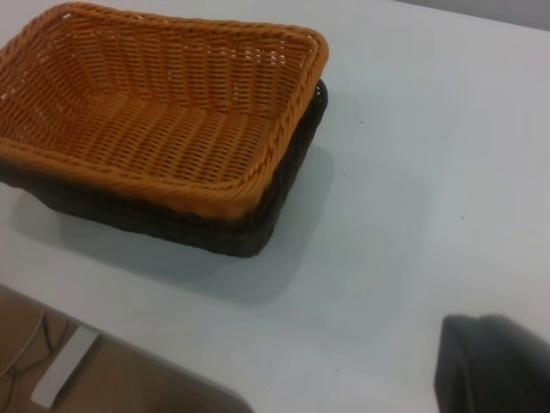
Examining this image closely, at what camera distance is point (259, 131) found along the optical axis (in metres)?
0.46

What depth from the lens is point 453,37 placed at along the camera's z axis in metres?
0.53

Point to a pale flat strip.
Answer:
(62,368)

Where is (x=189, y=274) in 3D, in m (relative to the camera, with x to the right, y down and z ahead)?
(-0.062, 0.048, 0.402)

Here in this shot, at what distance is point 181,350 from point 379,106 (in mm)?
280

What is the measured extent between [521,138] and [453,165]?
6.9cm

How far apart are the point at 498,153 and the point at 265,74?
0.690 ft

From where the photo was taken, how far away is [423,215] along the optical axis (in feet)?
1.38

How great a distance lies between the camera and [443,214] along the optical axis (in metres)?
0.42

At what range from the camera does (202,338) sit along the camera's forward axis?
37.3cm

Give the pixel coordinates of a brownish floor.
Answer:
[129,387]

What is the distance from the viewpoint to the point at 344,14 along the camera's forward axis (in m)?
0.56

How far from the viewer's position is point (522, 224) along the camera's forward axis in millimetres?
412

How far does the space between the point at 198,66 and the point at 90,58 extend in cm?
10.6

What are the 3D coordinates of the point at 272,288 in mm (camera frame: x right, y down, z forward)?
(2, 58, 391)

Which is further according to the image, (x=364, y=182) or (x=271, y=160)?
(x=364, y=182)

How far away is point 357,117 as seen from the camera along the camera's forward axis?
0.48 m
